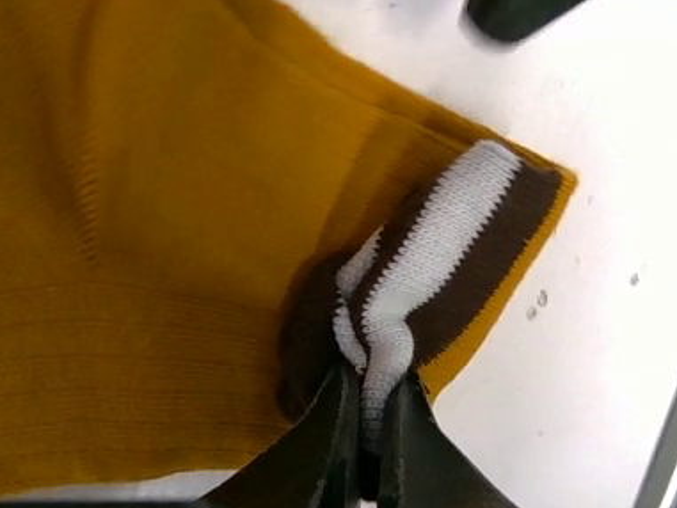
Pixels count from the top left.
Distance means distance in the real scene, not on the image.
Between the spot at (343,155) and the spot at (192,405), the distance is 0.057 m.
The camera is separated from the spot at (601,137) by 0.185 m.
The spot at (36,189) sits 0.113 m from the camera.
